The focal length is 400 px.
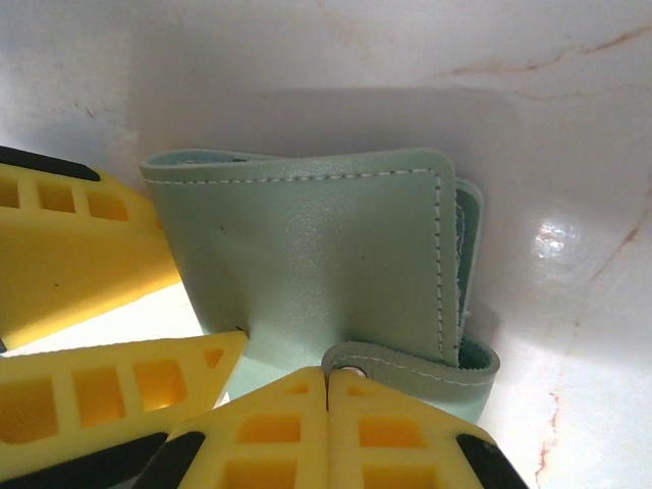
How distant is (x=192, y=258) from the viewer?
10.2cm

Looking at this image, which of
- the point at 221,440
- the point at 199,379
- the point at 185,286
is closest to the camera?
the point at 221,440

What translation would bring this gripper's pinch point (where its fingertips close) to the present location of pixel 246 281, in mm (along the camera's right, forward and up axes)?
(-20, 4, 25)

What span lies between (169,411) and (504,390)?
8.4 centimetres

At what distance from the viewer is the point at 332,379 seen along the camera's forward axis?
0.083 metres

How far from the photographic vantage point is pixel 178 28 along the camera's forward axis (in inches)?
3.44

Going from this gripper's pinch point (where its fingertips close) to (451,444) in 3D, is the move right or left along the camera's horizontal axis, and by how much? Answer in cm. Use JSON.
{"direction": "right", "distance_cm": 1.8}

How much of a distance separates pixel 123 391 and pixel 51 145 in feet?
0.305

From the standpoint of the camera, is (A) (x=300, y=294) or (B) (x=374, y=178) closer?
(B) (x=374, y=178)

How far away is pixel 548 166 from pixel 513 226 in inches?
0.55

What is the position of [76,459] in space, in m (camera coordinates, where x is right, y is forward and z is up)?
(-0.040, 0.064, -0.035)

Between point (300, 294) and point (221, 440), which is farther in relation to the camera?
point (300, 294)

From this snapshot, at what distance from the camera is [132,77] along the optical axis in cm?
10.0

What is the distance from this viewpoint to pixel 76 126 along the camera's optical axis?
118mm

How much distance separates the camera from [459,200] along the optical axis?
79mm

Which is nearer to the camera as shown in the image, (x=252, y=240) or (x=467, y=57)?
(x=467, y=57)

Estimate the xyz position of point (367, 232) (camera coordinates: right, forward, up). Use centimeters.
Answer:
(0.8, 7.8, 0.2)

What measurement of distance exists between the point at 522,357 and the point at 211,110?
3.81 inches

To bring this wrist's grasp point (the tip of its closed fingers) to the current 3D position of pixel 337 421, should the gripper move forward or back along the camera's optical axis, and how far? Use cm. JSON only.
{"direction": "back", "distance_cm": 2.7}

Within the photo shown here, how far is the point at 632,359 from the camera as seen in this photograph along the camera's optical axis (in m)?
0.086

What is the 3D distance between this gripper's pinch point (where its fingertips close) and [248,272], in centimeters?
3.3

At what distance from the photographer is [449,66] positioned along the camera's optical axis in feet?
0.231

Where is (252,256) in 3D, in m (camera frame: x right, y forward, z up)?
(-0.017, 0.092, -0.003)

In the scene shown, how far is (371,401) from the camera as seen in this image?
7.4 centimetres

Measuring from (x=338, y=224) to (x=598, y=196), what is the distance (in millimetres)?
48

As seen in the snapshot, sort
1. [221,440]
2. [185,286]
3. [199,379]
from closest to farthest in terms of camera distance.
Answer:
1. [221,440]
2. [199,379]
3. [185,286]

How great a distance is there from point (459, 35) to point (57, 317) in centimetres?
12.4
